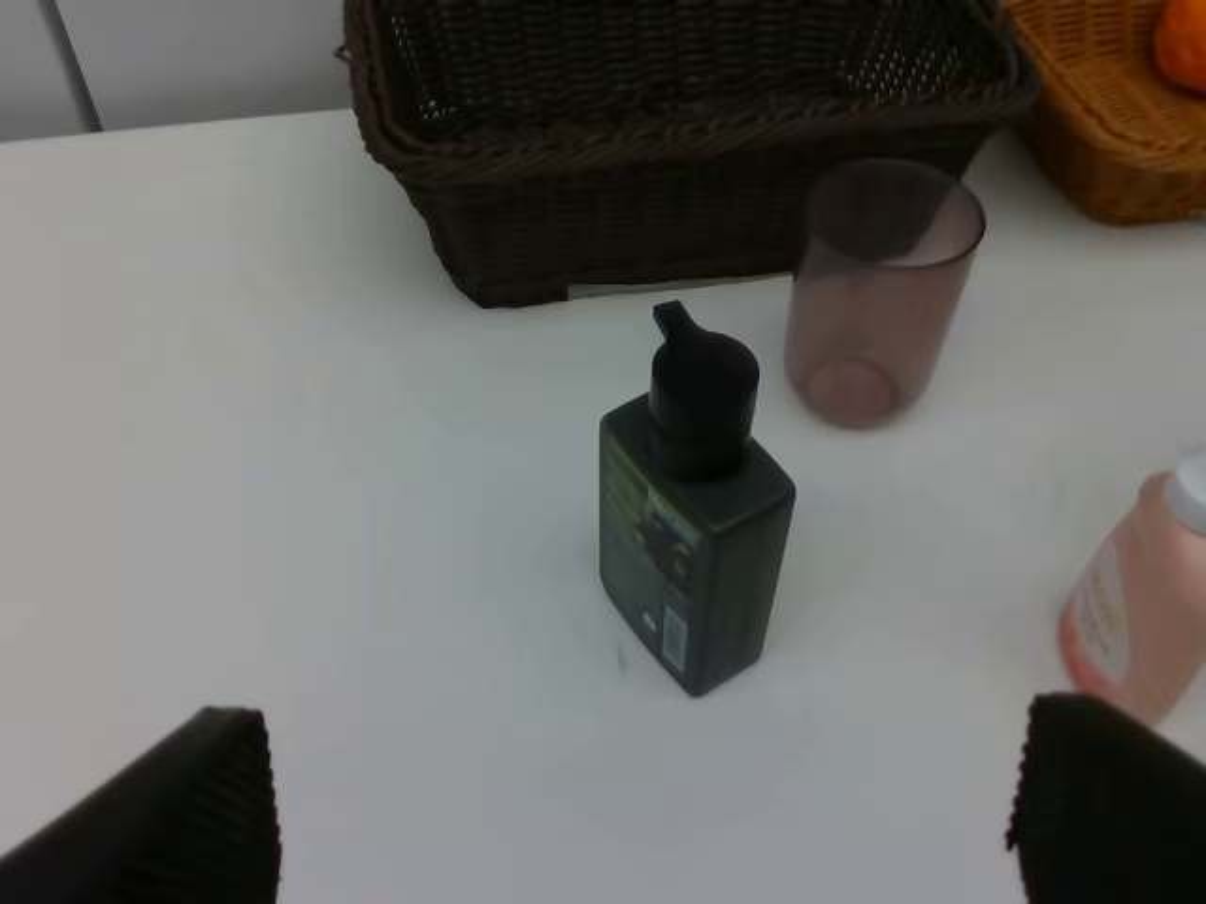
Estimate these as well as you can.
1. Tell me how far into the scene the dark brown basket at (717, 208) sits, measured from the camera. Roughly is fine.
51 cm.
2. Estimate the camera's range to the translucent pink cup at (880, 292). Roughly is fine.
43 cm.
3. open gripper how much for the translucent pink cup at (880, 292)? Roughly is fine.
6 cm.
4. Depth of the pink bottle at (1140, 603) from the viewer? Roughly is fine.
37 cm.
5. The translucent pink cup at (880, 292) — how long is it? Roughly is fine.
11 cm.
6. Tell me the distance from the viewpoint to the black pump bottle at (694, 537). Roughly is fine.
34 cm.
